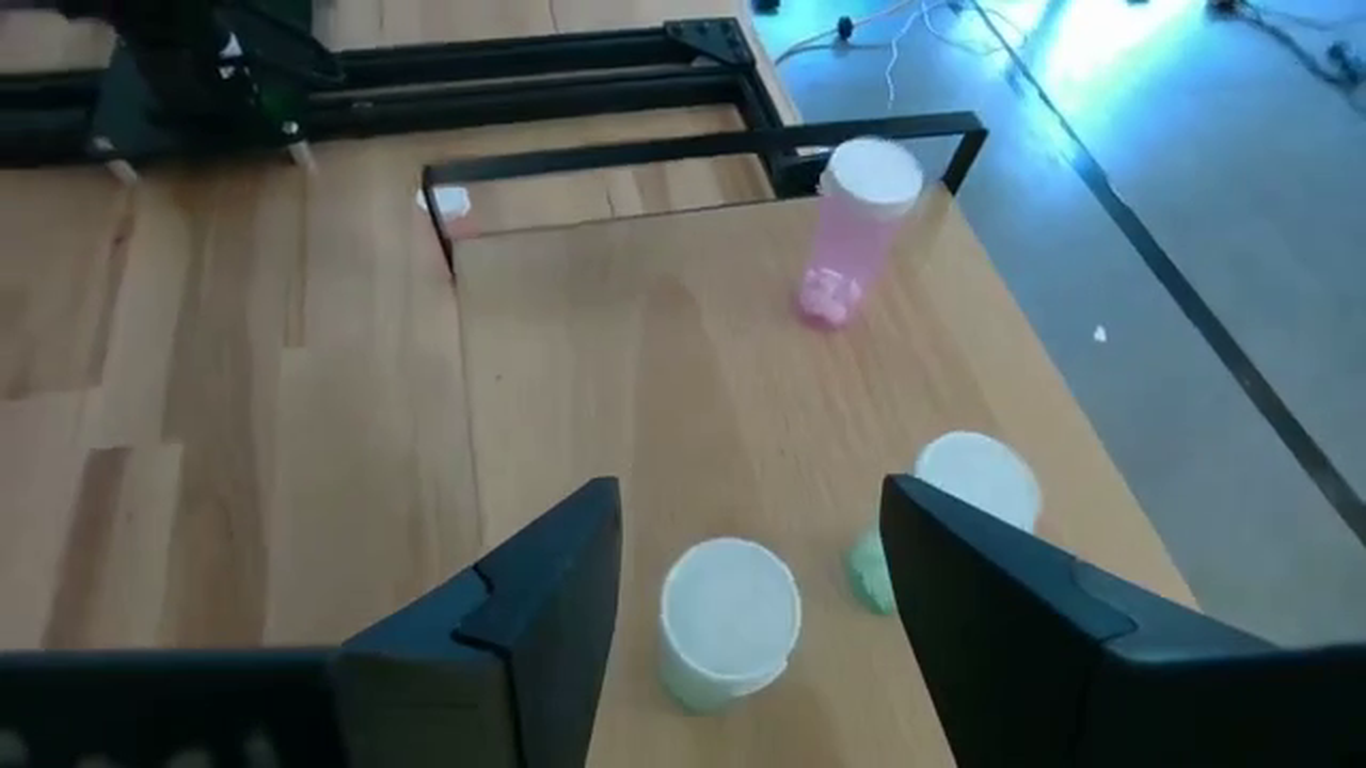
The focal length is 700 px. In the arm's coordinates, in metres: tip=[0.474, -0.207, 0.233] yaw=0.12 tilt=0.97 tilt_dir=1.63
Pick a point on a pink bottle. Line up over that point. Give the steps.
Pink bottle: pixel (856, 225)
Going straight down, the gripper lands at: (739, 564)
Offset right in the picture ≈ 0.037 m
Offset up in the picture ≈ 0.103 m
Picture right, in the arm's axes = (cos(yaw), sin(yaw)) = (cos(0.12), sin(0.12)) = (0.993, 0.120)
Picture up, in the arm's axes = (-sin(yaw), cos(yaw)) = (-0.120, 0.993)
Move = offset right × picture right + offset up × picture up = 0.037 × (0.993, 0.120) + 0.103 × (-0.120, 0.993) = (0.024, 0.107) m
Goal = tip + move = (0.474, -0.207) + (0.024, 0.107) = (0.498, -0.100) m
Length of the move = √(0.024² + 0.107²) = 0.110 m
Already lined up (within 0.02 m)? 0.110 ≥ 0.02, so no
